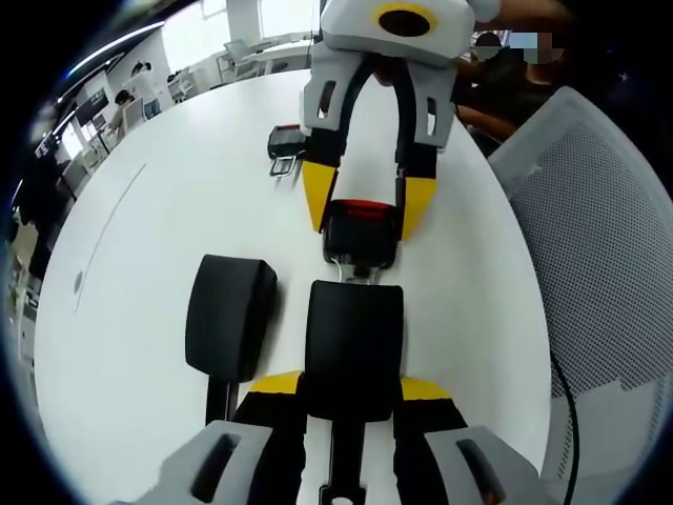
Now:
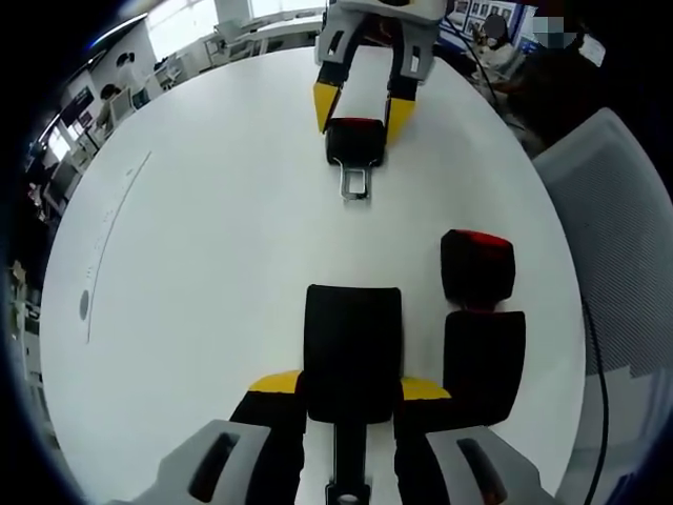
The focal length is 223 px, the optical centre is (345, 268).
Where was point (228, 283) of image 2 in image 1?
[172, 264]
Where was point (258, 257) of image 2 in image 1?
[193, 245]
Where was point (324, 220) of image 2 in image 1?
[243, 218]
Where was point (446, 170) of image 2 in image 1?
[366, 173]
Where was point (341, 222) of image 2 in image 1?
[254, 219]
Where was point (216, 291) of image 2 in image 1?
[163, 270]
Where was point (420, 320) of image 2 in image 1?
[300, 302]
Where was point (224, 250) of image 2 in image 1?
[175, 241]
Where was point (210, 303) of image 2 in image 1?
[158, 278]
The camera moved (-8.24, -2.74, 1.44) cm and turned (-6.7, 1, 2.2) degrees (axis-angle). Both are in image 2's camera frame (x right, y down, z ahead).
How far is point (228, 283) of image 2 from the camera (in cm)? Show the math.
Same point in image 1: (172, 264)
Lens distortion: too large to triangulate
Estimated depth ≈ 14.5 cm
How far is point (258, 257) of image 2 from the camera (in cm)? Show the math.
Same point in image 1: (193, 245)
Lens distortion: too large to triangulate
Estimated depth ≈ 15.1 cm
